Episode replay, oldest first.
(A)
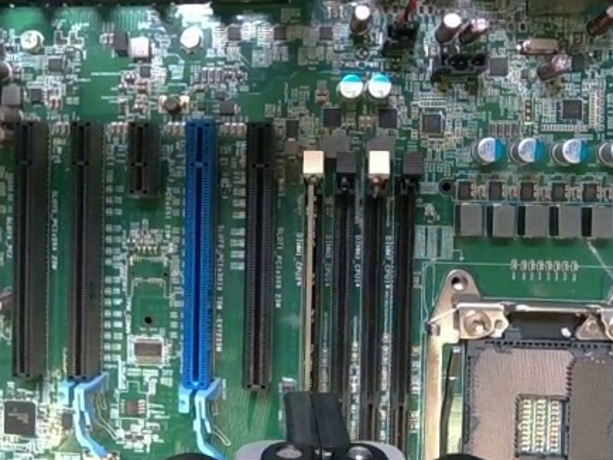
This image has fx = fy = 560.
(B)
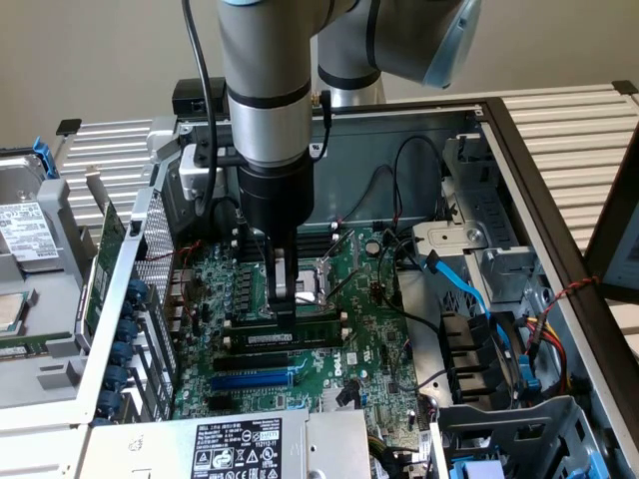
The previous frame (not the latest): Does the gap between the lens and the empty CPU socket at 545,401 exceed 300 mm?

no

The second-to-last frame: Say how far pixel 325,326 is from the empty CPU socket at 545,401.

roughly 78 mm

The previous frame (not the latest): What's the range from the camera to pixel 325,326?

roughly 193 mm

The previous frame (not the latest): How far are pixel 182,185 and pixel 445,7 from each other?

roughly 109 mm

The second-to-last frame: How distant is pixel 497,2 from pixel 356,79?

roughly 56 mm

